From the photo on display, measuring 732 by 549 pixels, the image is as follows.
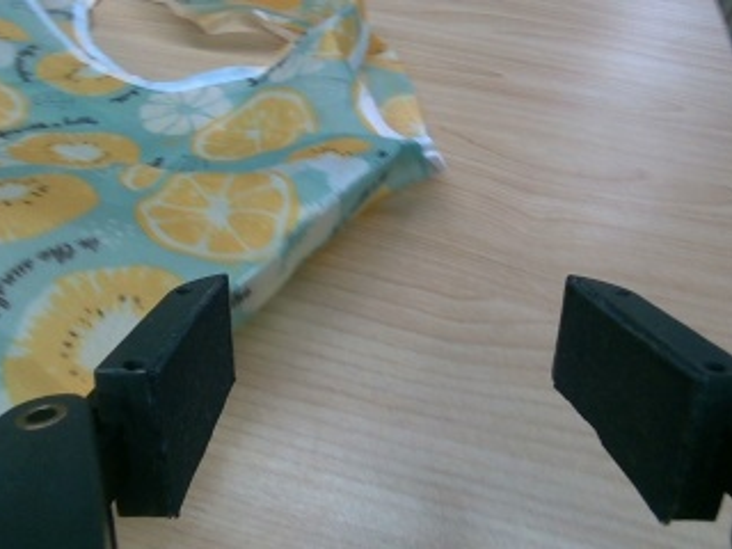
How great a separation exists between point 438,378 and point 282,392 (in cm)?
5.2

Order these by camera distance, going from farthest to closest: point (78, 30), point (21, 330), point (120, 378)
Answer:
point (78, 30), point (21, 330), point (120, 378)

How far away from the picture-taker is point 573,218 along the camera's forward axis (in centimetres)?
21.5

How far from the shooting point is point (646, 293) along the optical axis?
195 mm

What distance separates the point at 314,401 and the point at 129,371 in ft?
0.331

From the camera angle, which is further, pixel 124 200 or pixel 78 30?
pixel 78 30

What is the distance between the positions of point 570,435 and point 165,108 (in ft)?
0.729

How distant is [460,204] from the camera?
0.216 metres

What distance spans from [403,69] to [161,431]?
9.86 inches

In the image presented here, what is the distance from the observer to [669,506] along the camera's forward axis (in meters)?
0.072

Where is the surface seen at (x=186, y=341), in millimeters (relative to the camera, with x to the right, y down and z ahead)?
(-28, 10, 76)

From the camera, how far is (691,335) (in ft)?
0.251

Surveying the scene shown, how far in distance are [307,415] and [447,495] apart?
1.90 inches

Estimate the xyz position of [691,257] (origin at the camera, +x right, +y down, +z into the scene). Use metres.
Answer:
(0.134, -0.007, 0.207)

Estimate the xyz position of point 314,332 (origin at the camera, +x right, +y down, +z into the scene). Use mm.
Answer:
(-18, 21, 175)

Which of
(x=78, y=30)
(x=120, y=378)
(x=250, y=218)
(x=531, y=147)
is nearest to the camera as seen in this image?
(x=120, y=378)

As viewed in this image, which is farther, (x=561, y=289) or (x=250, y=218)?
(x=561, y=289)

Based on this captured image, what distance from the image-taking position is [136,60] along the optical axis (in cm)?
26.4

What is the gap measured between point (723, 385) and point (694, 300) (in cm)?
15.1

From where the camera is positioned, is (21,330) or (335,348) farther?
(335,348)

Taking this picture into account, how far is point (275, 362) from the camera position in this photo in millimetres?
168

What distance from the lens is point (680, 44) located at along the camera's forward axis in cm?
30.7

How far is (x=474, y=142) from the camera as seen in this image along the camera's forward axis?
0.241 meters
